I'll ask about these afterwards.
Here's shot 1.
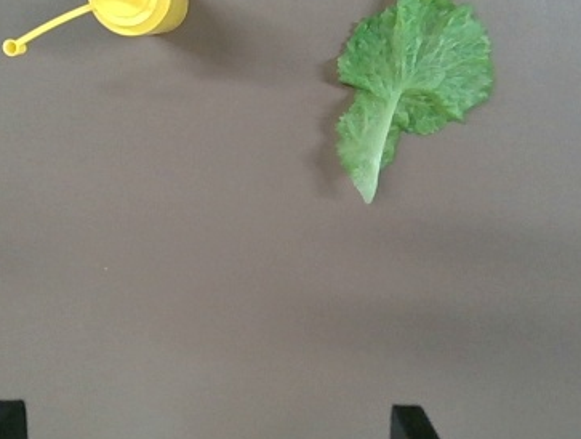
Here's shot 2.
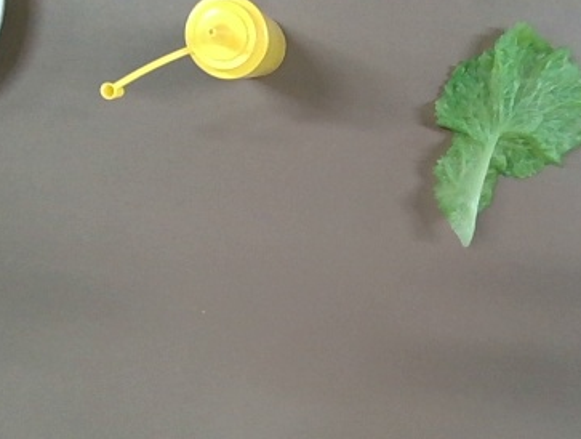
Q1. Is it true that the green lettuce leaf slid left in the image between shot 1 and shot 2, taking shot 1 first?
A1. no

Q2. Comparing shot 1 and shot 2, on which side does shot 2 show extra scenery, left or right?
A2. left

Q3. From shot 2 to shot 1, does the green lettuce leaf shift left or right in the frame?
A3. left

